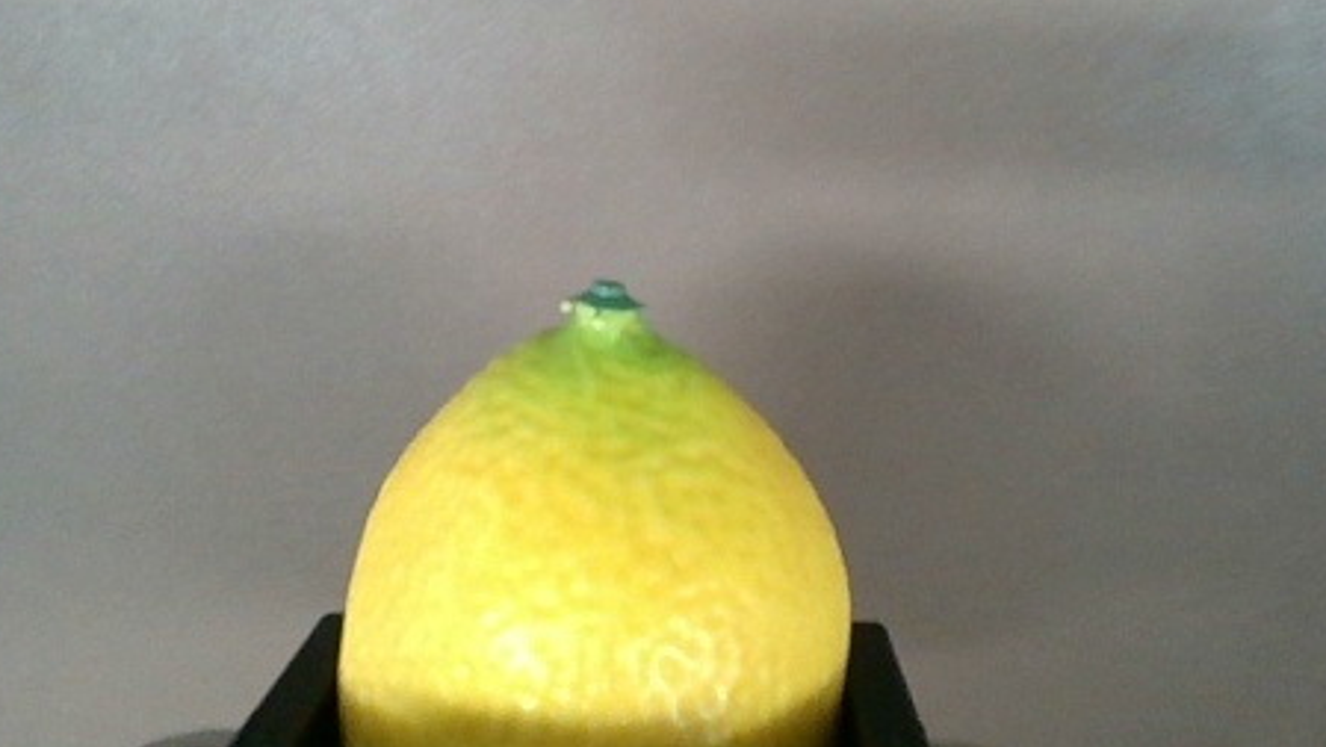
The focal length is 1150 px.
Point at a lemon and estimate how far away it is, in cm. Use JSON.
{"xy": [595, 630], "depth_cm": 11.0}
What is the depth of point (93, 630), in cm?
26.6
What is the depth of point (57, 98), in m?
0.24
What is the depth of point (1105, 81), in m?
0.23
